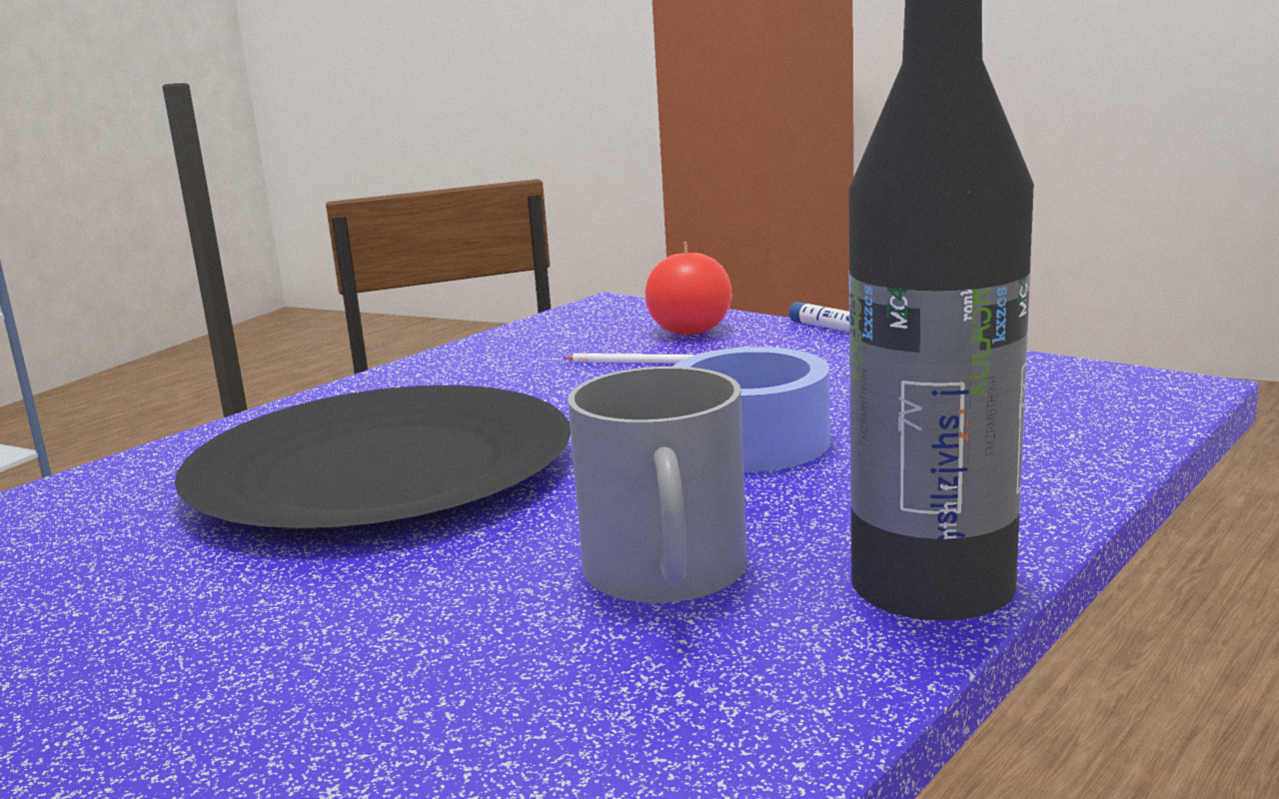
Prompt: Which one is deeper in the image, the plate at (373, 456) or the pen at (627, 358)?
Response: the pen

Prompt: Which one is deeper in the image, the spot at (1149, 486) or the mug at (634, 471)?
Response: the spot at (1149, 486)

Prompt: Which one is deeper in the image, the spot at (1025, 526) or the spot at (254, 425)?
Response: the spot at (254, 425)

